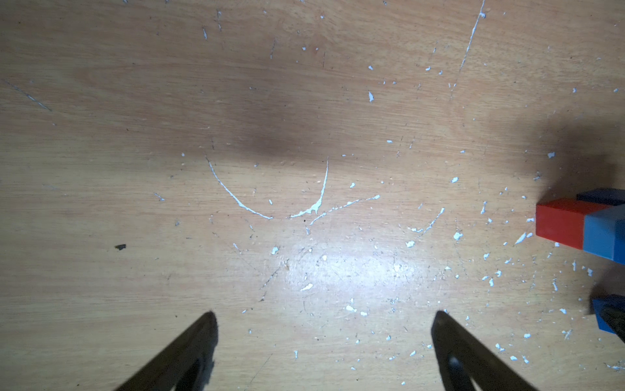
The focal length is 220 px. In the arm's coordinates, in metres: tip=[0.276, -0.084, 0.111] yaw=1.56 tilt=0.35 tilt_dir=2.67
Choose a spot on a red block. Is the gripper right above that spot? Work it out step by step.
Red block: at (575, 225)
Spot straight below the gripper: (297, 235)
Gap right in the picture: about 0.253 m
Gap up in the picture: about 0.008 m
Picture right, in the arm's axes = (cos(yaw), sin(yaw)) = (cos(1.56), sin(1.56)) = (0.011, 1.000)
Picture up, in the arm's axes = (-sin(yaw), cos(yaw)) = (-1.000, 0.011)
Move = gap right * picture right + gap up * picture up = 0.253 * (0.011, 1.000) + 0.008 * (-1.000, 0.011) = (-0.005, 0.253) m
Target = tip + move = (0.276, -0.084) + (-0.005, 0.253) = (0.271, 0.169) m
Distance to move = sqrt((-0.005)^2 + 0.253^2) = 0.253 m
Lined up (within 0.02 m)? 0.253 >= 0.02, so no
